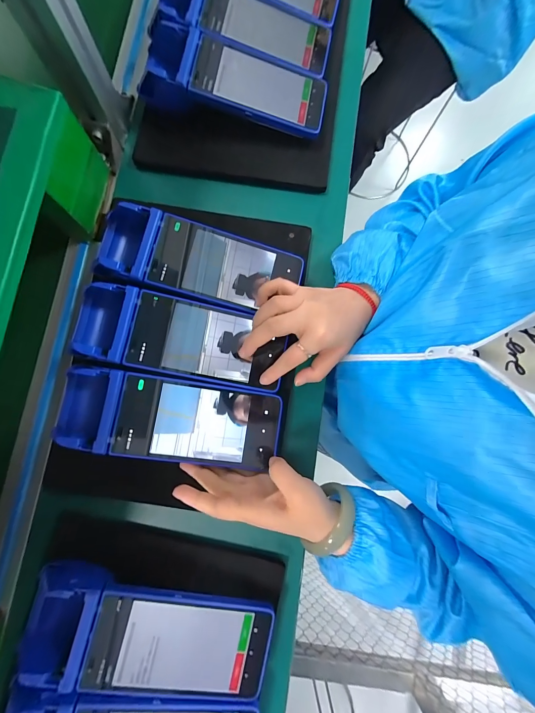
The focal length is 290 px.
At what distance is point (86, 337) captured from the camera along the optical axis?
0.311 metres

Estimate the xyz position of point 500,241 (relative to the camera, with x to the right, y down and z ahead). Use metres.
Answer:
(0.163, -0.080, 0.204)

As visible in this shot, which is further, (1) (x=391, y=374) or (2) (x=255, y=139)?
(2) (x=255, y=139)

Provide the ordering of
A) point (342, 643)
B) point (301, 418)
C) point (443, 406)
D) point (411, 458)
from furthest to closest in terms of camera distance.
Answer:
1. point (342, 643)
2. point (301, 418)
3. point (411, 458)
4. point (443, 406)

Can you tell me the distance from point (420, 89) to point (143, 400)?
884 mm

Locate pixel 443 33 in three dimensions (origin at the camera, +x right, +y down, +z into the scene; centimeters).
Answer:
(35.6, -65.2, 59.0)

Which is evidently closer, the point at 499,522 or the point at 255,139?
the point at 499,522

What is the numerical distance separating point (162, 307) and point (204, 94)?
25.6cm

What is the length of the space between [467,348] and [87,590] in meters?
0.374

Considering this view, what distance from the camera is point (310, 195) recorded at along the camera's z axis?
15.08 inches

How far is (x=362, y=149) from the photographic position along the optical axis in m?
0.704

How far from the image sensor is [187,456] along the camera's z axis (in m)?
0.291

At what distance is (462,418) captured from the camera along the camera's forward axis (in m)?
0.214

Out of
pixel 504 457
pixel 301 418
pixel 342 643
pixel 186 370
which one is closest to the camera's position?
pixel 504 457

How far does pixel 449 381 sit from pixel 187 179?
388 millimetres

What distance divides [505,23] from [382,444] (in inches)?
32.96

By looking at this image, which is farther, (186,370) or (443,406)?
(186,370)

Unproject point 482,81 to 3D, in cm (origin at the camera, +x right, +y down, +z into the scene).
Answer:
(47.9, -61.4, 65.2)

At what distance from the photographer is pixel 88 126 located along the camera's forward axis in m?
0.343

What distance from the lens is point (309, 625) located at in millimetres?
436

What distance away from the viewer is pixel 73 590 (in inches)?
10.05

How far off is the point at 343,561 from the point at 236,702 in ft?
0.540

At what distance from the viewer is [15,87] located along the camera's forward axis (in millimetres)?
263
